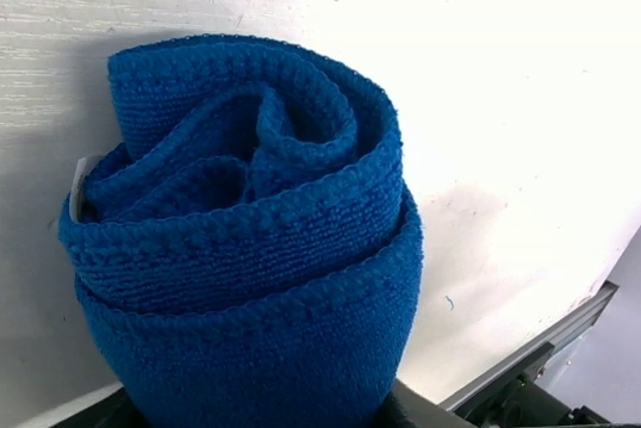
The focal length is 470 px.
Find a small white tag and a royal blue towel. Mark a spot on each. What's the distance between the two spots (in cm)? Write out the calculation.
Small white tag: at (75, 206), depth ≈ 8.4 cm
Royal blue towel: at (242, 243), depth ≈ 6.7 cm
Difference in the image plane ≈ 3.3 cm
Depth difference = 8.4 − 6.7 = 1.7 cm
Total distance = √(difference in the image plane² + depth difference²) = √(3.3² + 1.7²) = 3.7 cm
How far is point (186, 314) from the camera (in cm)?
7.3
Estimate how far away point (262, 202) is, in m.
0.067
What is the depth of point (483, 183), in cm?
23.4
